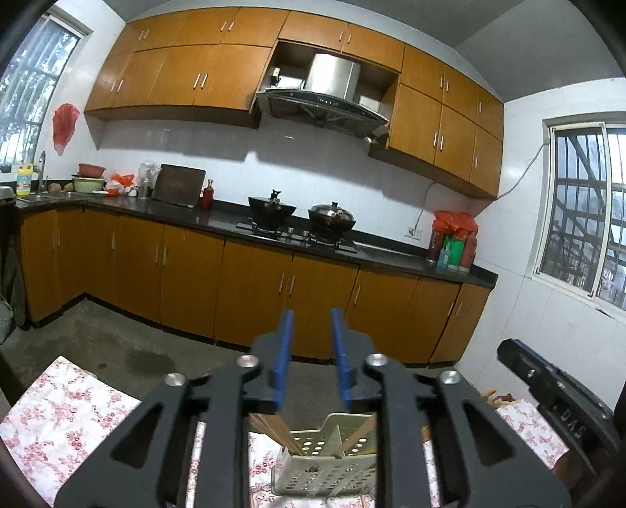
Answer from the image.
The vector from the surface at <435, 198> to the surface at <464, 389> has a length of 2.20 meters.
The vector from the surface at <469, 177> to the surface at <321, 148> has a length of 1.19 meters.
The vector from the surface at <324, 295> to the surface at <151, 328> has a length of 1.19 meters.
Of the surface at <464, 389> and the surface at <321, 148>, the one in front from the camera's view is the surface at <464, 389>.
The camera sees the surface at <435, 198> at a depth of 1.91 meters.
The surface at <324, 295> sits 1.38 meters from the camera.
